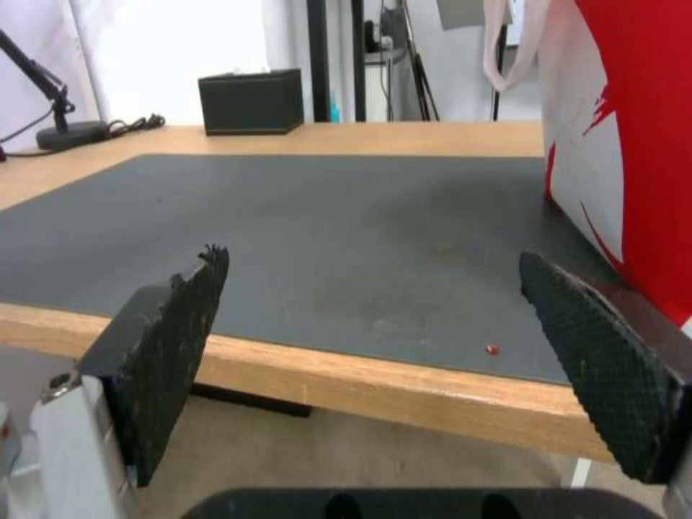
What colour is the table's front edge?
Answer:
Light wood brown
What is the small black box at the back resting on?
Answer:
The black box is resting on the wooden table, behind the mat.
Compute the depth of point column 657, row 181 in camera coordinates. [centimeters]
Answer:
22.3 centimetres.
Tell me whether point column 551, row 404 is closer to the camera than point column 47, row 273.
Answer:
Yes.
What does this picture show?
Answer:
A gripper with two black, textured fingers faces a table that has a mat, a bag and a few other items on it.
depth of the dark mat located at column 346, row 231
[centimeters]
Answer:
39.1 centimetres.
